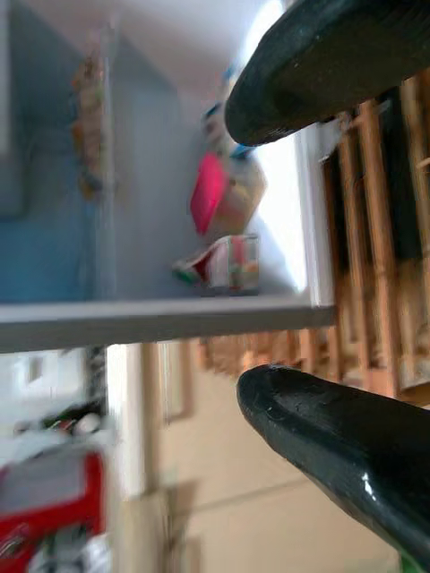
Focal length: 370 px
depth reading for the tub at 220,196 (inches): 18
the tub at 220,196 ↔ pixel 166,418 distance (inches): 20
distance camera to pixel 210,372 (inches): 32
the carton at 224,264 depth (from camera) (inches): 18
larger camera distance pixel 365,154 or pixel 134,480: pixel 134,480
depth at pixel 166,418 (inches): 30
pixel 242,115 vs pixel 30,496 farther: pixel 30,496
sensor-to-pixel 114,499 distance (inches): 32
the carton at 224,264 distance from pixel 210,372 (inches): 16
